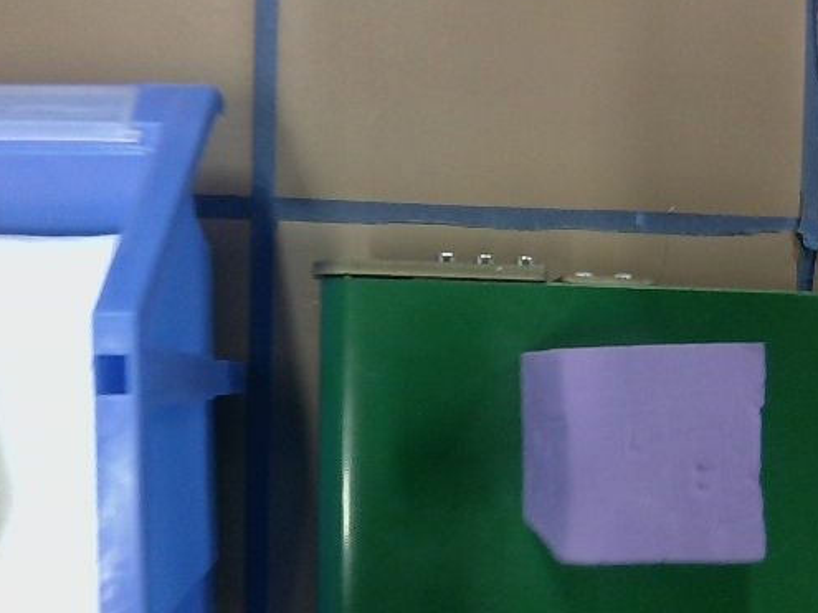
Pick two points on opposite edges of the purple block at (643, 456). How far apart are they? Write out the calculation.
Actual span ≈ 6.5 cm
Edges: (643, 346), (643, 564)
Span in pixels = 564 − 346 = 218 px
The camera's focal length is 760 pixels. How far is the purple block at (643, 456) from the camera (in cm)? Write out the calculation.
Depth = focal length × actual span / span in pixels = 760 × 6.5 / 218 = 22.7 cm
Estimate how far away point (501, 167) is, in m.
0.334
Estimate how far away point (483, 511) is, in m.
0.265
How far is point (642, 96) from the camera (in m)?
0.338
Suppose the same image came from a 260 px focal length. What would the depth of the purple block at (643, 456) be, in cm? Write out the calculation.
Depth = focal length × actual span / span in pixels = 260 × 6.5 / 218 = 7.8 cm
